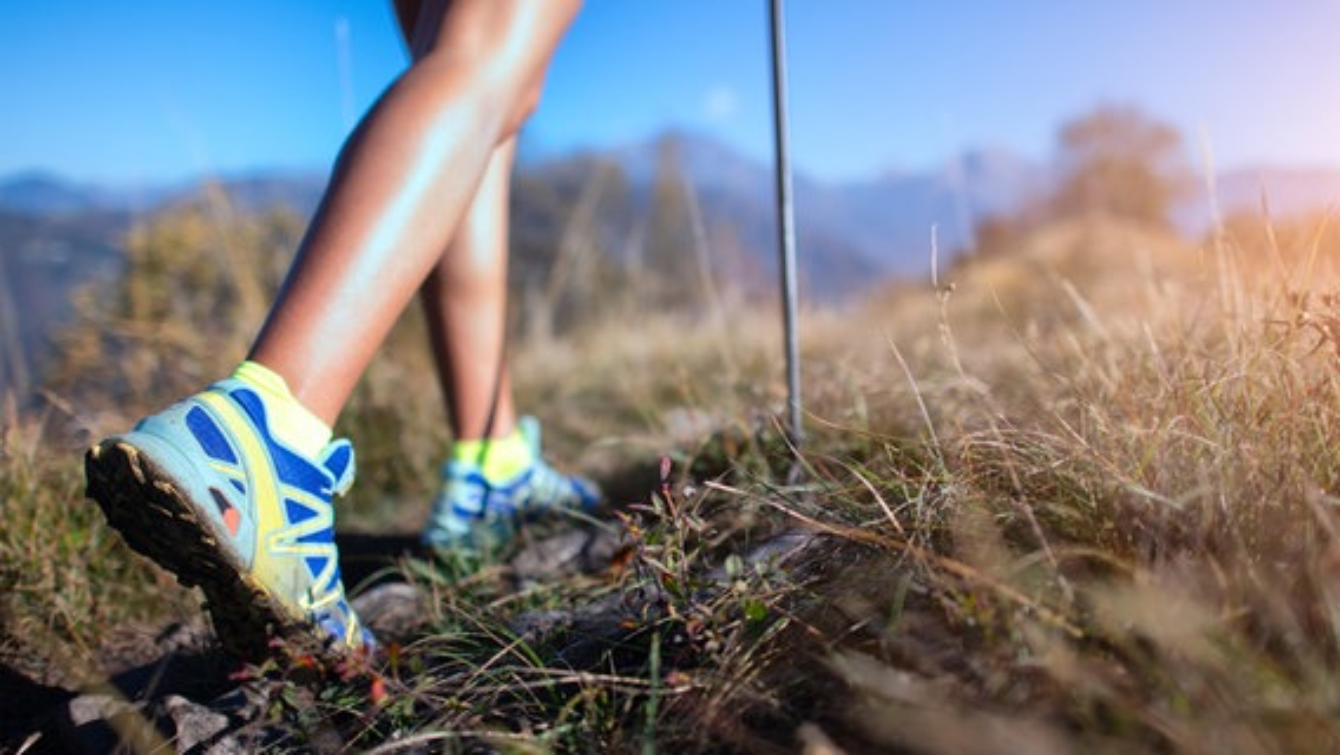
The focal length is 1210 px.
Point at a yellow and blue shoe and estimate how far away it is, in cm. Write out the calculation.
Location: (234, 517)
Opposite edges: (147, 418), (355, 650)
Apparent size = √((355 - 147)² + (650 - 418)²) = 312 px
True size ≈ 22.5 cm
Distance = focal length × true size / apparent size = 1210 × 22.5 / 312 = 87.3 cm
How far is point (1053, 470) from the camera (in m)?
0.830
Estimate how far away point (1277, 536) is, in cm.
73.4
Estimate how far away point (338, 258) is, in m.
0.935
